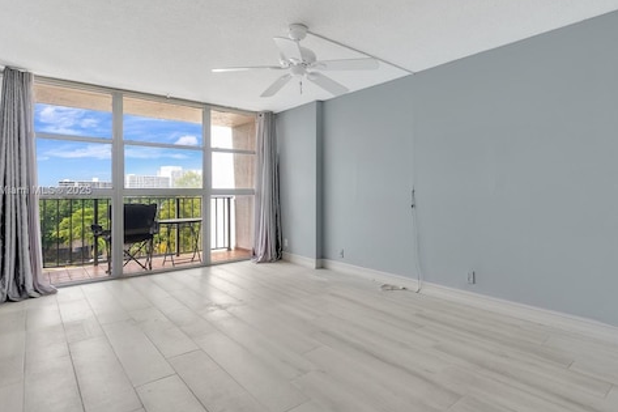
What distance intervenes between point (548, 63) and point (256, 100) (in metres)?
3.86

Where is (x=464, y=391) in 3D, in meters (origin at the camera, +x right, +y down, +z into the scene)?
(0.92, 1.08, 2.04)

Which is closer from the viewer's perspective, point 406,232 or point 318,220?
point 406,232

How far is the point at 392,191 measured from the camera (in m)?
4.48

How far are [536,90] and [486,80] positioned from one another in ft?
1.70

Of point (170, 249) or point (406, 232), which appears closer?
point (406, 232)

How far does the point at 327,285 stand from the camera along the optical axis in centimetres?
451

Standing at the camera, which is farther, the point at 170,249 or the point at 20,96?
the point at 170,249

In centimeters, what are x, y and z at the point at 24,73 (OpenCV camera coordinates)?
(-325, -153, 438)

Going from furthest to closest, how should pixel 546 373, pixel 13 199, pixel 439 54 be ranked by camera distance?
pixel 13 199 > pixel 439 54 > pixel 546 373

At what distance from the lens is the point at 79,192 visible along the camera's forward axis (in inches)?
192

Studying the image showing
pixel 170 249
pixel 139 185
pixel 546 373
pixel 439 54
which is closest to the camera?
pixel 546 373

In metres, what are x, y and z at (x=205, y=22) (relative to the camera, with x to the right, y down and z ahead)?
(-0.84, -1.52, 2.98)

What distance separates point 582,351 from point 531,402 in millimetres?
958

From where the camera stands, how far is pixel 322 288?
14.4 ft

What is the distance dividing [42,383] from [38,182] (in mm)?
3061

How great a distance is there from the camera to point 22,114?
14.3ft

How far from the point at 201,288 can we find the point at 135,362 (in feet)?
6.28

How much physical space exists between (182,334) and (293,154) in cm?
359

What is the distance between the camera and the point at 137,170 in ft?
17.3

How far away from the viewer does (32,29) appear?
3.26 meters

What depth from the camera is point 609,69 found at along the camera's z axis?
2.57 metres

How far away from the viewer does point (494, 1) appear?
2.50 meters
